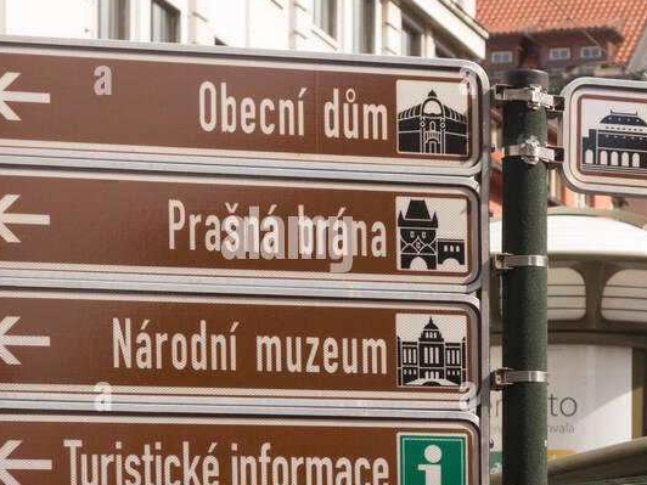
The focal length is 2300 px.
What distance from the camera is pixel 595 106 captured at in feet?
22.6

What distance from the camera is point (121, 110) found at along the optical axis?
672 cm

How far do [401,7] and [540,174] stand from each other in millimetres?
49545

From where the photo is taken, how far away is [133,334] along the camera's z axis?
6.63m

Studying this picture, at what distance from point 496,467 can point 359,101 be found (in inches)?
534

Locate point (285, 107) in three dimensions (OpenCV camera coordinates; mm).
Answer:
(-114, -399, 6823)

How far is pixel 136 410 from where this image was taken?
6.60 m

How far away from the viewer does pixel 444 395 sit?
6.79m

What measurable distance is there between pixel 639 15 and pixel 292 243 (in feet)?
207

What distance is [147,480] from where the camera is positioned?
6.55 m

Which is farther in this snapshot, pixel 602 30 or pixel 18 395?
pixel 602 30

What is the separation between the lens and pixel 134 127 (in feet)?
22.0

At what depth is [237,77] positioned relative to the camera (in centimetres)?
679

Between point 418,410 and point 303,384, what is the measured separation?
0.35 meters

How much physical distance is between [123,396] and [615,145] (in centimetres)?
166

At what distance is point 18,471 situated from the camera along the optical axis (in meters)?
6.52

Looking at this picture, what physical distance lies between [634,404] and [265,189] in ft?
52.7

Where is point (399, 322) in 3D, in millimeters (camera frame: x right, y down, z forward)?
(225, 237, 6805)

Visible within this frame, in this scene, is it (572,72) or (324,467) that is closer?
(324,467)

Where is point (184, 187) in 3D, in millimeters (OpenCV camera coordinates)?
(-407, -160, 6719)

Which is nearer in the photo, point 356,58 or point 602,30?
point 356,58
